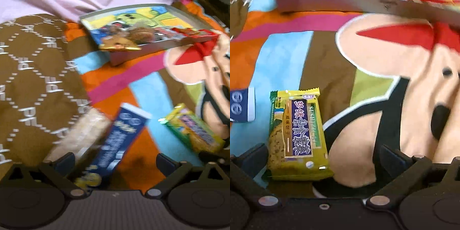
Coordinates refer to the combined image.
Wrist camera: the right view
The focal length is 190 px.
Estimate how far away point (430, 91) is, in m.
0.207
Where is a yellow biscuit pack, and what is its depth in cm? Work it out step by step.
Pixel: (296, 133)
Opposite edges: (269, 137), (323, 133)
Apparent size = √((323 - 269)² + (137 - 133)²) = 54 px
Physical size ≈ 4.7 cm
Depth = focal length × physical size / apparent size = 190 × 4.7 / 54 = 16.5 cm
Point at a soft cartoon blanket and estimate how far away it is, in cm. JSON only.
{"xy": [312, 67], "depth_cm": 22.1}
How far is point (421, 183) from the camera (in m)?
0.068
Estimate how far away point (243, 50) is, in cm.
23.5
